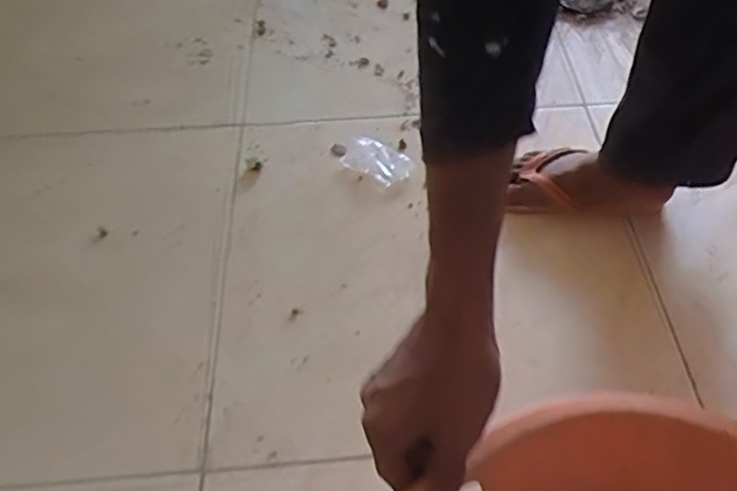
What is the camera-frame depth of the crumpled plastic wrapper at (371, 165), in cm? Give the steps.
Edge pixels: (345, 146), (409, 178)
True size parallel to the image plane ≈ 9.5 cm
Apparent size = √((409 − 345)² + (178 − 146)²) = 72 px
Focal length ≈ 620 px
Depth = focal length × true size / apparent size = 620 × 9.5 / 72 = 81.8 cm
